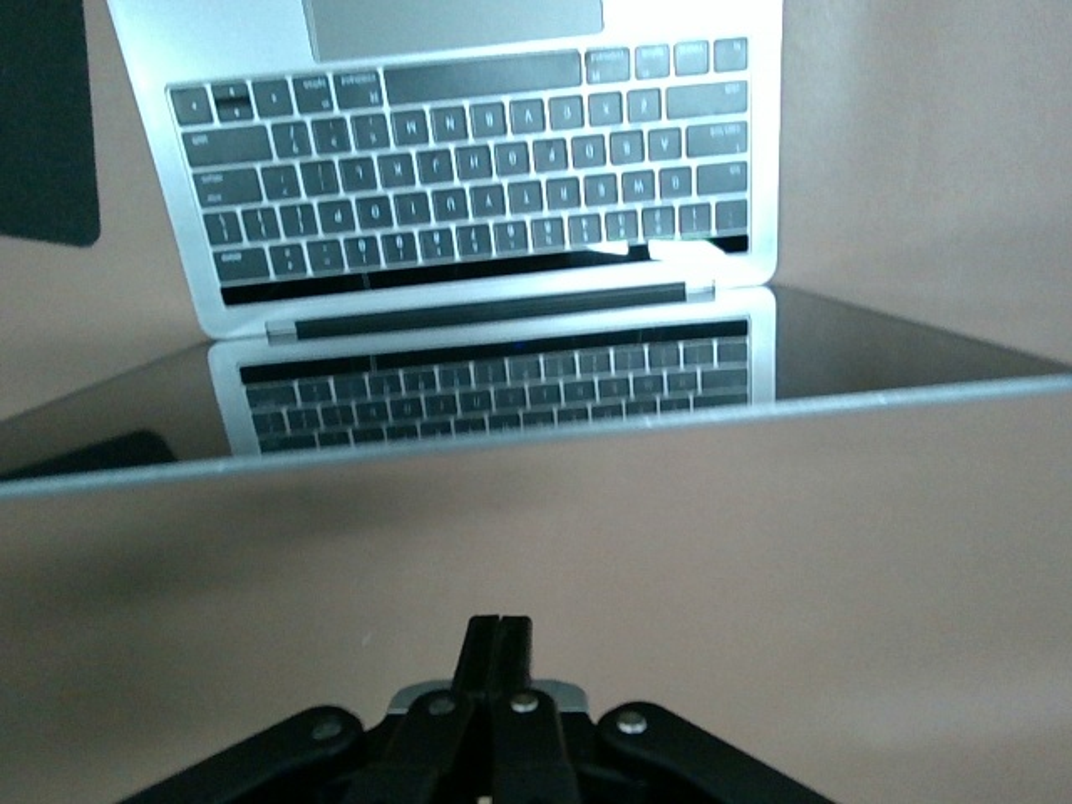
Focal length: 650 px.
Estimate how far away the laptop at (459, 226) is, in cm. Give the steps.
True span: about 30.4 cm
Edges: (175, 226), (776, 226)
Span in the image = 776 - 175 = 601 px
Distance from the camera = focal length * true span / span in the image = 650 * 30.4 / 601 = 32.9 cm
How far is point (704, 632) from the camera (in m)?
0.421
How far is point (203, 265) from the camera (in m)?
0.326
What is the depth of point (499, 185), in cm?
32.1
